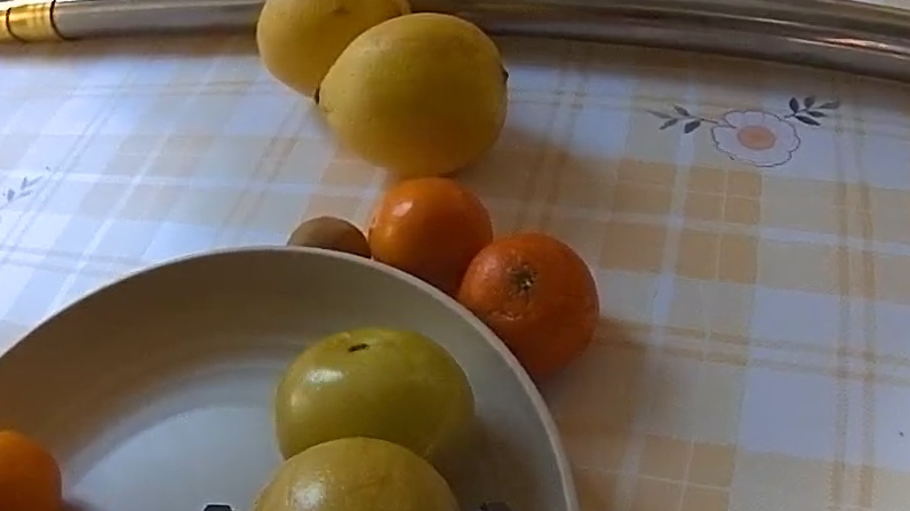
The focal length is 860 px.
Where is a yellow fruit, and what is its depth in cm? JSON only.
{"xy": [410, 96], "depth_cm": 26.1}
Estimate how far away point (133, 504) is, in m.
0.239
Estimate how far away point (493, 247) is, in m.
0.229
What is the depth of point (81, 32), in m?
0.429
